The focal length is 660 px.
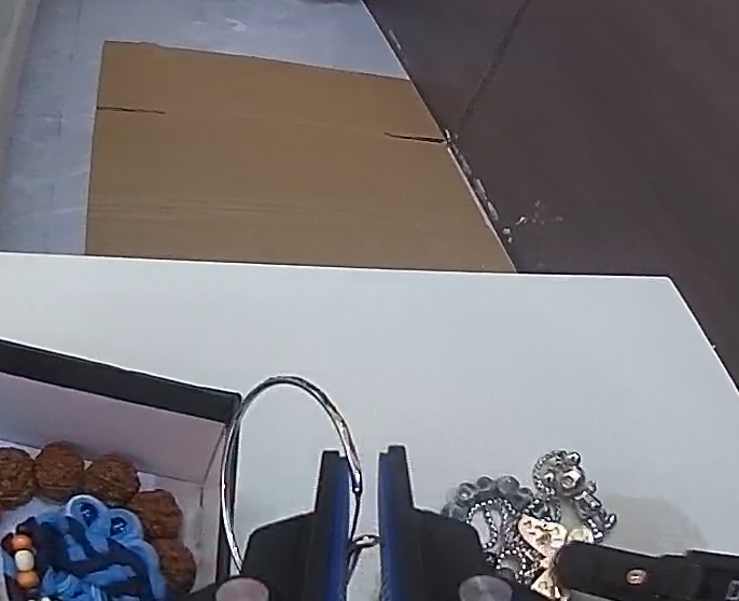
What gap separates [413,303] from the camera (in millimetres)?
325

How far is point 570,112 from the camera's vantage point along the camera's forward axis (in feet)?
3.296

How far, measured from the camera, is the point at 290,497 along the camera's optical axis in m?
0.236

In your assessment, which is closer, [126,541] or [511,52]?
[126,541]

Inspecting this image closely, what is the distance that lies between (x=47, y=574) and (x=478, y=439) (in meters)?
0.187

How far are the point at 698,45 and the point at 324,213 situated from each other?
631 mm

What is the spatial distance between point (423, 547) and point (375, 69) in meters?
1.483

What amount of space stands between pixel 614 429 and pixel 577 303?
84mm

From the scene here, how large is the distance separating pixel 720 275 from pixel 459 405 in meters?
0.619

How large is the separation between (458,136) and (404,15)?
419mm

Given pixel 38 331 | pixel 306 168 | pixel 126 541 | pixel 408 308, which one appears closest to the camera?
pixel 126 541

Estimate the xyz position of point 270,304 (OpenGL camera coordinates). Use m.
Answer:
(-0.044, -0.002, -0.295)

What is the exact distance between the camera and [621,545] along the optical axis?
10.57 inches

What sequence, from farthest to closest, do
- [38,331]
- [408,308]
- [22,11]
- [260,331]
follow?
[22,11]
[408,308]
[260,331]
[38,331]

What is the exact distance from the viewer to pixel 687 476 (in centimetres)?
31.0

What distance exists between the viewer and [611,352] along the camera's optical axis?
35.1 cm

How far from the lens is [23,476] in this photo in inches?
7.25

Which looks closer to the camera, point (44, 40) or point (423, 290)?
point (423, 290)

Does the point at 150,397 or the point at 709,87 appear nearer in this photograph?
the point at 150,397

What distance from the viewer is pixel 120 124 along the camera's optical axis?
1049 mm

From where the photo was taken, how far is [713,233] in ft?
2.501

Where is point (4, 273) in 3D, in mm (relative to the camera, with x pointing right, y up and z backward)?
(-156, 12, -252)

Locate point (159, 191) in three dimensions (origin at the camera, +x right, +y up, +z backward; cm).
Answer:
(-32.2, 16.8, -97.5)
